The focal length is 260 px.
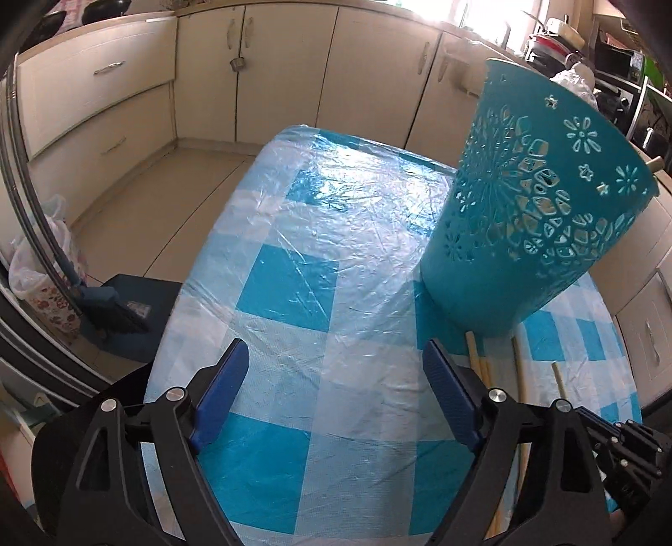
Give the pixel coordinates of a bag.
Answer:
(45, 272)

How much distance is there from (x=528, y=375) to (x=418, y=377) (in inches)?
3.95

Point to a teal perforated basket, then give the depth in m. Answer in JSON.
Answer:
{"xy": [533, 201], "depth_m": 0.087}

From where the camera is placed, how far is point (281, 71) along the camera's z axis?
2.477 ft

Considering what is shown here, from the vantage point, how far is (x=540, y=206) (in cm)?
8.5

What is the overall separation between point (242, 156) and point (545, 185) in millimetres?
1234

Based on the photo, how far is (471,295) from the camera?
14.2cm

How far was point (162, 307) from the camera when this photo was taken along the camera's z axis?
0.549 m

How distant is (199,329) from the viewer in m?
0.126

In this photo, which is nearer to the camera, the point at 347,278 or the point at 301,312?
the point at 301,312

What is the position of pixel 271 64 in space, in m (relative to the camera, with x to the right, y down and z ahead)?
(-0.241, -0.801, 0.732)

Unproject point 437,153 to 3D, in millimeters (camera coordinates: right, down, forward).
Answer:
(417, -480, 905)

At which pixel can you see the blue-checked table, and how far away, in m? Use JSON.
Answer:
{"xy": [293, 285], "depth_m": 0.159}

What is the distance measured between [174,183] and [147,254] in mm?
404

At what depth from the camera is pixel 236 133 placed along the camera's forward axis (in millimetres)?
989

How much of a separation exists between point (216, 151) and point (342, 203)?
116.7 centimetres

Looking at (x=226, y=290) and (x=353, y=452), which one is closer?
(x=353, y=452)

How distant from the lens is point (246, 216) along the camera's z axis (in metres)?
0.188

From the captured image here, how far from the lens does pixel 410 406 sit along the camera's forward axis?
12.2cm

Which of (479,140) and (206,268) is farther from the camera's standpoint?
(206,268)
